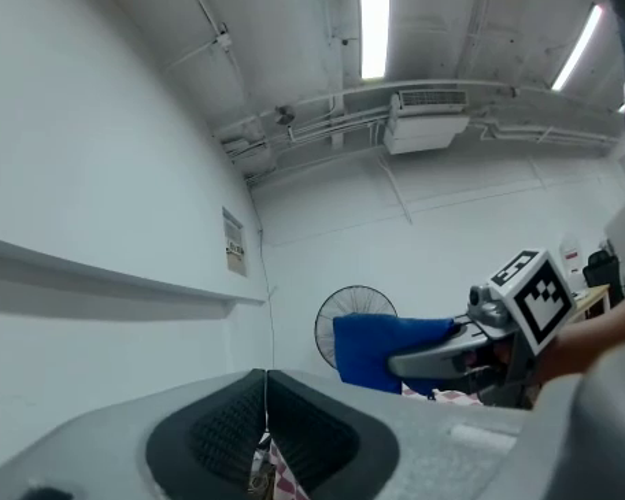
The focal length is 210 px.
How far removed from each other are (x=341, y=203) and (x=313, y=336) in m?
1.57

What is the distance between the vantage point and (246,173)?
243.1 centimetres

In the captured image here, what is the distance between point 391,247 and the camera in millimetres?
2325

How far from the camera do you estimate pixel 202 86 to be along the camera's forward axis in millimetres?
1298

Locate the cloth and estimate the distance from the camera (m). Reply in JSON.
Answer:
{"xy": [384, 351], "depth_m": 0.195}

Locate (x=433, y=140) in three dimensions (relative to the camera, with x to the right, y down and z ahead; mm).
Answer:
(1514, -1327, 2318)

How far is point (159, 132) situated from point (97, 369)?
1.19 meters

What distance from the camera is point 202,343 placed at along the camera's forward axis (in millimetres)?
1085

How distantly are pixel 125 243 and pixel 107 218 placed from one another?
0.361ft

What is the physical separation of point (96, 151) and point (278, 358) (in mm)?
2251

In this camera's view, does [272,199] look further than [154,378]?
Yes

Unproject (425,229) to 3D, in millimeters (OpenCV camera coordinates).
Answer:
(1312, -248, 2354)

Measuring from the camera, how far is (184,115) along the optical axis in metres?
1.18

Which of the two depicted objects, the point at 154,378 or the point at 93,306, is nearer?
the point at 93,306

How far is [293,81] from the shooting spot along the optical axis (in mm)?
1681

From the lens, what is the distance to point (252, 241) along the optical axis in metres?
2.17

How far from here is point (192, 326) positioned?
1035 mm

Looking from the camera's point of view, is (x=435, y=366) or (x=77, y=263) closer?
(x=435, y=366)
